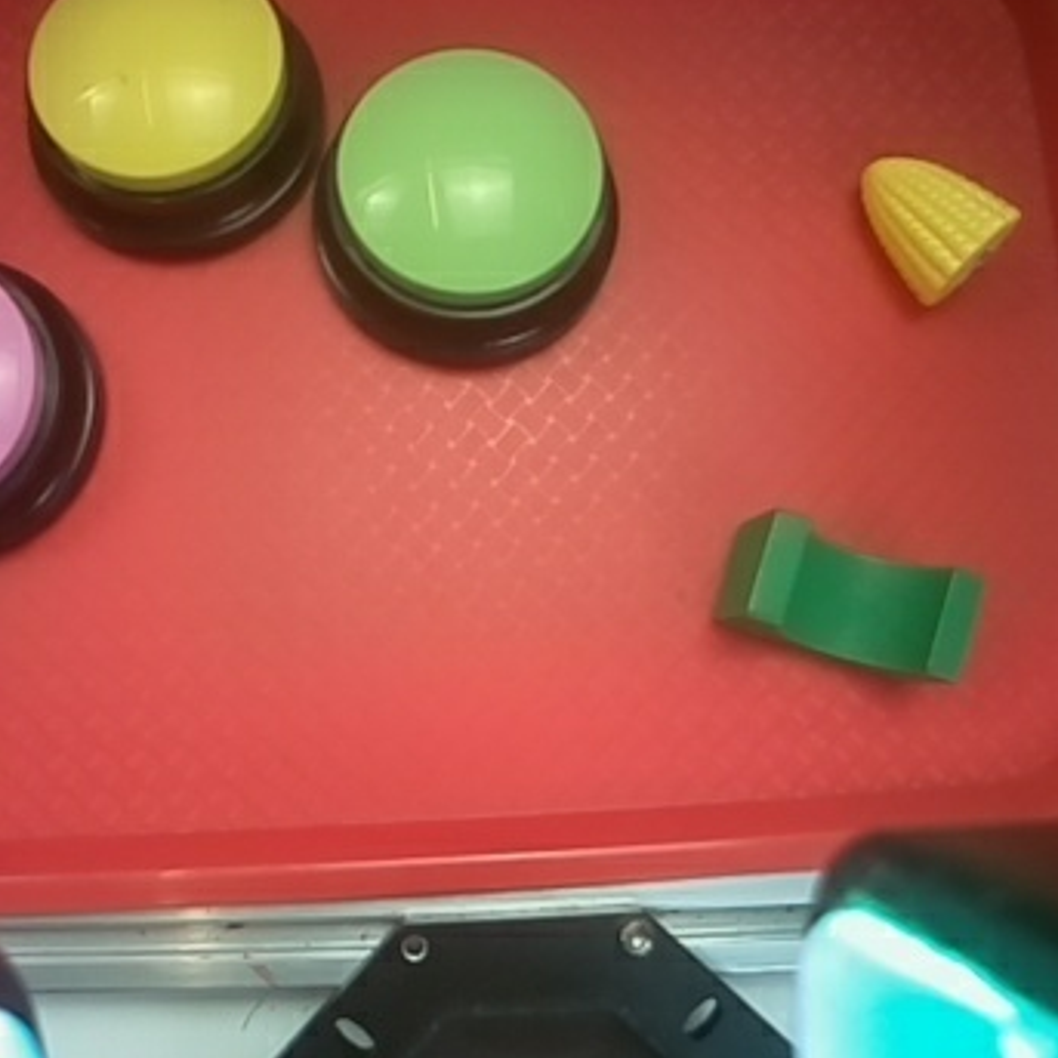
gripper opening for the green block at (x=846, y=593): 3.1cm
the green block at (x=846, y=593) maximum length: 7.0cm
camera depth of the green button at (x=464, y=177): 26.9cm
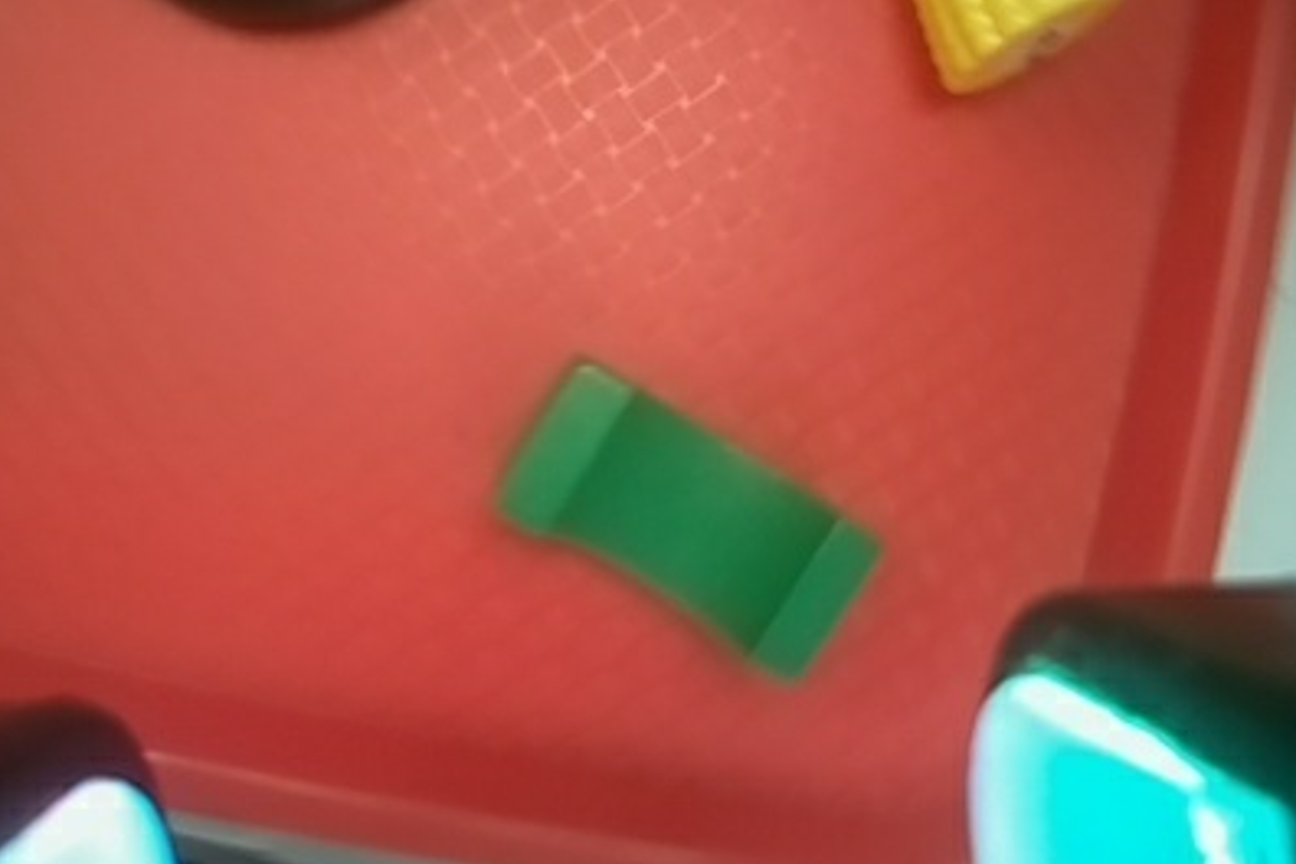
gripper opening for the block at (x=685, y=515): 3.0cm
the block at (x=685, y=515) maximum length: 6.4cm
camera depth of the block at (x=685, y=515): 19.7cm
